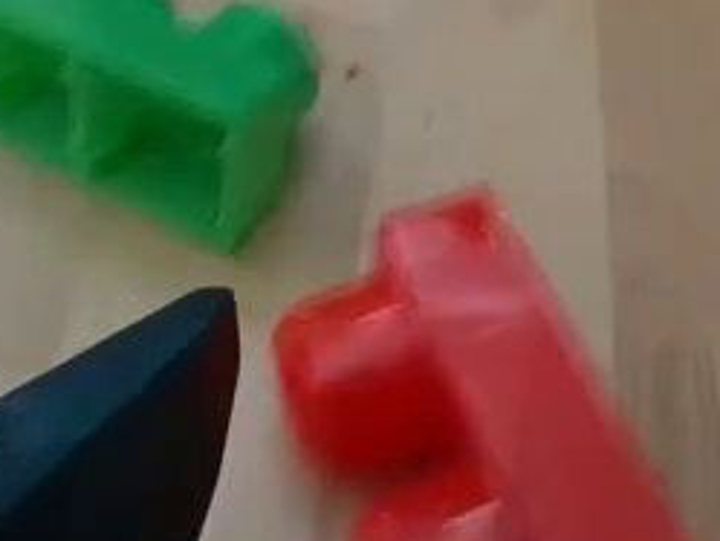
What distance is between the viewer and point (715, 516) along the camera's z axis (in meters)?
0.147

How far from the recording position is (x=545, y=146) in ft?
0.628

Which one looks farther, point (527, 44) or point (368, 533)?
point (527, 44)

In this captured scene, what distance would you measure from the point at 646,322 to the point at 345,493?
6.3 cm

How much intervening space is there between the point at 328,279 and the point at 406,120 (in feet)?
0.141

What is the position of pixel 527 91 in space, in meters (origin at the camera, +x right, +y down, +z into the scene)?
(0.037, -0.039, 0.200)

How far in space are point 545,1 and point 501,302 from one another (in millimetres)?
116

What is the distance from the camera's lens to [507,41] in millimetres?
210

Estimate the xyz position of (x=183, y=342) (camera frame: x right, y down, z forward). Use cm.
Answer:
(-1.7, 0.7, 9.2)

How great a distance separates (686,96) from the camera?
0.666ft

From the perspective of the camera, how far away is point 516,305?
0.425 feet

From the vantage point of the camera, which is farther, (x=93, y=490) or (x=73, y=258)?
(x=73, y=258)

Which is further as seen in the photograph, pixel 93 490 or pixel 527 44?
pixel 527 44

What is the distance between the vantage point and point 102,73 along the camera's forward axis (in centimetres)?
15.6

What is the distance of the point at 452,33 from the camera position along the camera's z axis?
209 mm

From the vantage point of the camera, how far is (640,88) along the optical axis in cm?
20.4

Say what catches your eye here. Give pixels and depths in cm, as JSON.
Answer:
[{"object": "red block", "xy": [478, 464], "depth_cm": 12.1}, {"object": "green block", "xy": [114, 88], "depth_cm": 16.1}]

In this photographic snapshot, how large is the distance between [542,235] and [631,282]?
19mm
